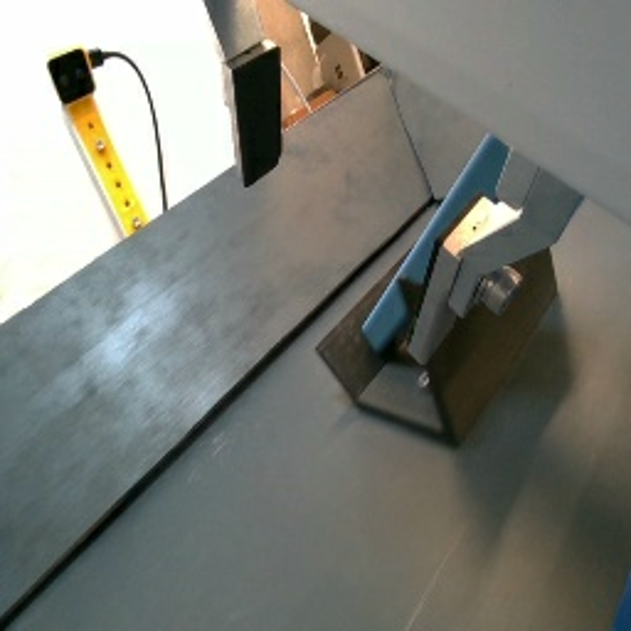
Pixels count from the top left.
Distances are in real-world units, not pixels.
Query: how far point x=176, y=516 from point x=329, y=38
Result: 290.8 cm
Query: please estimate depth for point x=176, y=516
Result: 28.0 cm
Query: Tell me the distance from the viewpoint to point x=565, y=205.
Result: 11.2 cm
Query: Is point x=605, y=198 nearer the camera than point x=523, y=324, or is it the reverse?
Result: point x=605, y=198
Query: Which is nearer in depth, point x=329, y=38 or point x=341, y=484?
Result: point x=341, y=484
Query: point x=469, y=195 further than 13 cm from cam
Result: yes
